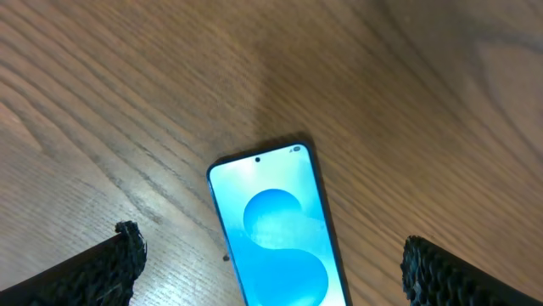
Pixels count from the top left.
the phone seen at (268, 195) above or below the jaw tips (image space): above
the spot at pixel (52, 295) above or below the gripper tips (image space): below
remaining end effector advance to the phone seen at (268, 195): 4 in
